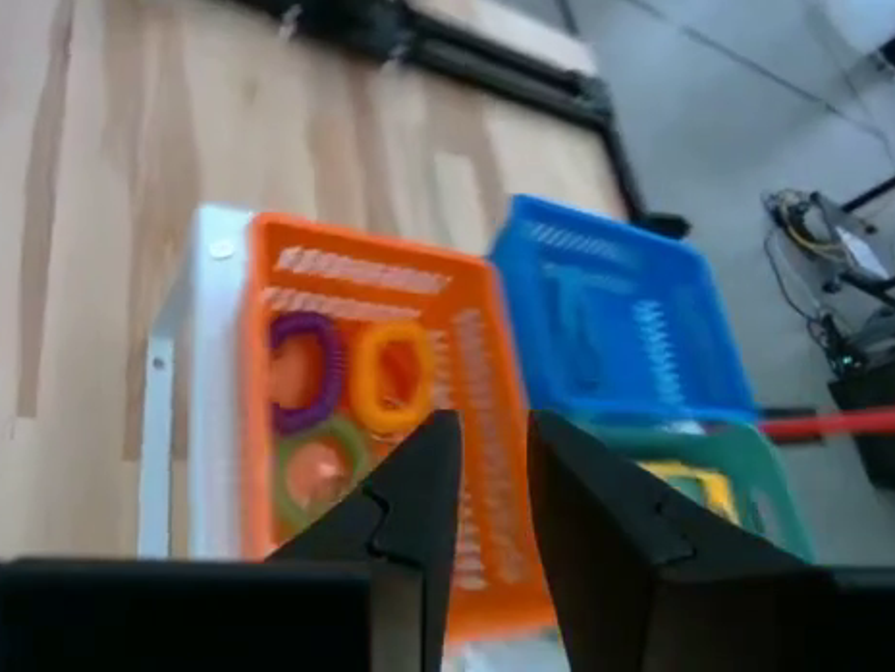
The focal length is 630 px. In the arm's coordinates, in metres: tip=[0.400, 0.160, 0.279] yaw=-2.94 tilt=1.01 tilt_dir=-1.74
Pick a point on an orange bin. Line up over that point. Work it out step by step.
Orange bin: pixel (346, 275)
Going straight down, the gripper lands at: (165, 615)
Offset right in the picture ≈ 0.017 m
Offset up in the picture ≈ 0.116 m
Picture right, in the arm's axes = (cos(yaw), sin(yaw)) = (cos(-2.94), sin(-2.94)) = (-0.980, -0.200)
Picture up, in the arm's axes = (-sin(yaw), cos(yaw)) = (0.200, -0.980)
Move = offset right × picture right + offset up × picture up = 0.017 × (-0.980, -0.200) + 0.116 × (0.200, -0.980) = (0.007, -0.117) m
Target = tip + move = (0.400, 0.160) + (0.007, -0.117) = (0.407, 0.043) m
Distance to move = √(0.007² + (-0.117)²) = 0.117 m
Lined up before moving (within 0.02 m)? 0.117 ≥ 0.02, so no
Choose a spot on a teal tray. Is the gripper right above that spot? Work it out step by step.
Teal tray: pixel (732, 450)
Going straight down, the gripper lands at: (165, 615)
Offset right in the picture ≈ 0.247 m
Offset up in the picture ≈ 0.081 m
Picture right, in the arm's axes = (cos(yaw), sin(yaw)) = (cos(-2.94), sin(-2.94)) = (-0.980, -0.200)
Picture up, in the arm's axes = (-sin(yaw), cos(yaw)) = (0.200, -0.980)
Move = offset right × picture right + offset up × picture up = 0.247 × (-0.980, -0.200) + 0.081 × (0.200, -0.980) = (-0.226, -0.129) m
Target = tip + move = (0.400, 0.160) + (-0.226, -0.129) = (0.174, 0.031) m
Distance to move = √((-0.226)² + (-0.129)²) = 0.260 m
Lined up (within 0.02 m)? 0.260 ≥ 0.02, so no
